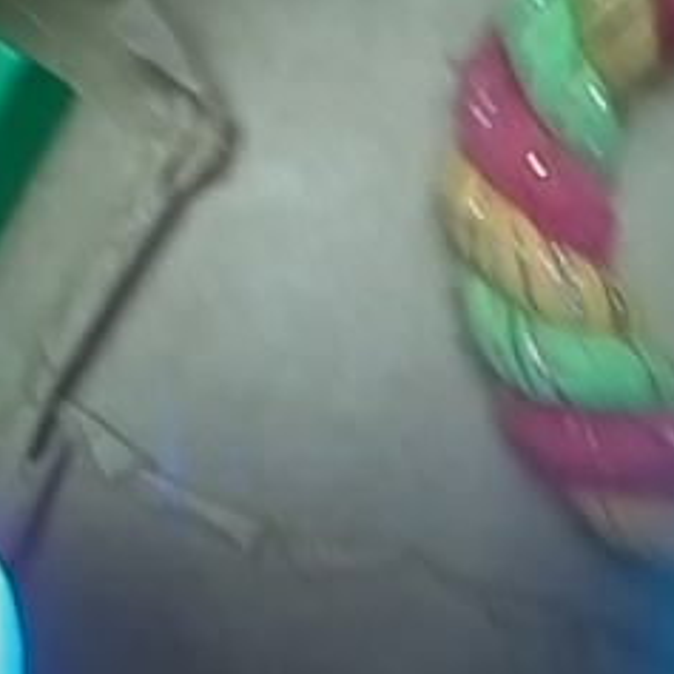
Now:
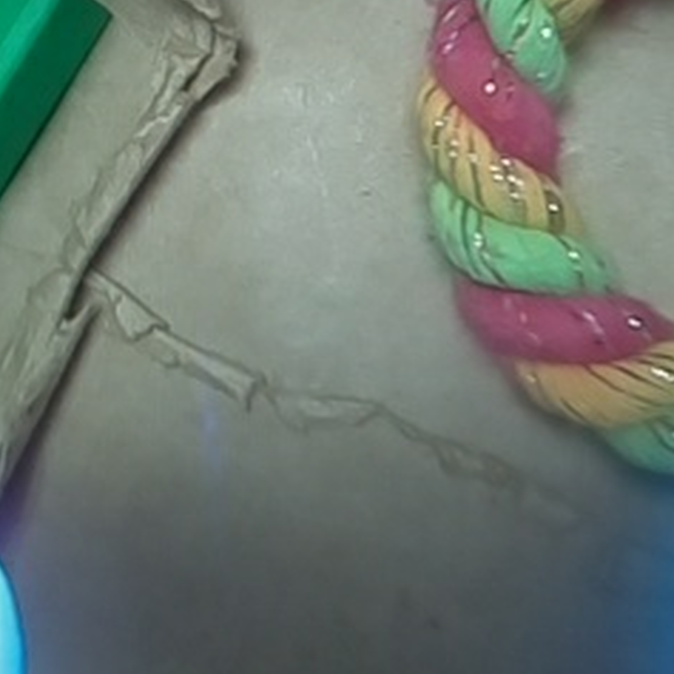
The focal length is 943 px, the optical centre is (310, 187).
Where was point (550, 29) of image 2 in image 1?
[600, 93]
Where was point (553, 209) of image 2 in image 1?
[616, 305]
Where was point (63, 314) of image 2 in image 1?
[28, 453]
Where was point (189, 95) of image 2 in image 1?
[171, 184]
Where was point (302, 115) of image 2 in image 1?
[304, 204]
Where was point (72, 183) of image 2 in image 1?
[32, 294]
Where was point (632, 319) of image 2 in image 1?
out of view
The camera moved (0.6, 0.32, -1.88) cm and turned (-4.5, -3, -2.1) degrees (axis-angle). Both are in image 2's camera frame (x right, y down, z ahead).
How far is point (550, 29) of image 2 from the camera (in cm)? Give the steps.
Match in image 1: (600, 93)
Lens distortion: small
Without the rotation = (600, 93) rotated by (4.5, 3, 2.1) degrees = (663, 27)
Shift in x = 663 − 550 = 113 px
Pixels from centre = 663 − 310 = 353 px
Depth = (focal length × move right − pixels from centre × move ahead) ÷ shift = (943 × 0.6 − 353 × (-1.88)) ÷ 113 = (565.8 − (-663.64)) ÷ 113 = 1229.44 ÷ 113 = 10.9 cm
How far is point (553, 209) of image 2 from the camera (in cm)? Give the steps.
Match in image 1: (616, 305)
Lens distortion: small
Without the rotation = (616, 305) rotated by (4.5, 3, 2.1) degrees = (666, 244)
Shift in x = 666 − 553 = 113 px
Pixels from centre = 666 − 310 = 356 px
Depth = (focal length × move right − pixels from centre × move ahead) ÷ shift = (943 × 0.6 − 356 × (-1.88)) ÷ 113 = (565.8 − (-669.28)) ÷ 113 = 1235.08 ÷ 113 = 10.9 cm
